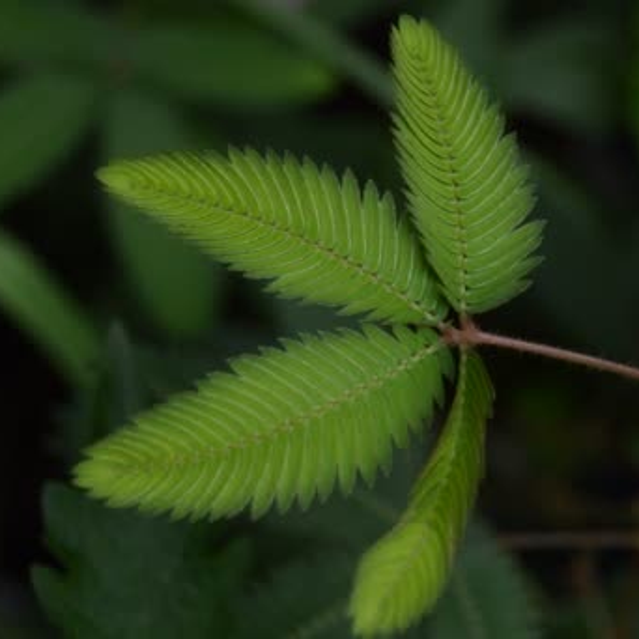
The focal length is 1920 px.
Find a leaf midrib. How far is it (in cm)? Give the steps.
Location: (284, 425)
Edge pixels: (127, 469), (445, 346)
Size in the image = √((445 − 127)² + (469 − 346)²) = 341 px
True size ≈ 3.9 cm
Distance = focal length × true size / size in the image = 1920 × 3.9 / 341 = 22.0 cm
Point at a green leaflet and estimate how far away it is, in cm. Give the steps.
Location: (273, 425)
Edge pixels: (86, 488), (449, 365)
Size in the image = √((449 − 86)² + (488 − 365)²) = 383 px
True size ≈ 4.5 cm
Distance = focal length × true size / size in the image = 1920 × 4.5 / 383 = 22.6 cm
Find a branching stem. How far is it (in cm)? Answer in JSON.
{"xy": [617, 370], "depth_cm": 23.9}
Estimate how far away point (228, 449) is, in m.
0.222
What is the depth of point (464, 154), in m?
0.234
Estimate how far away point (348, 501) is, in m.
0.331
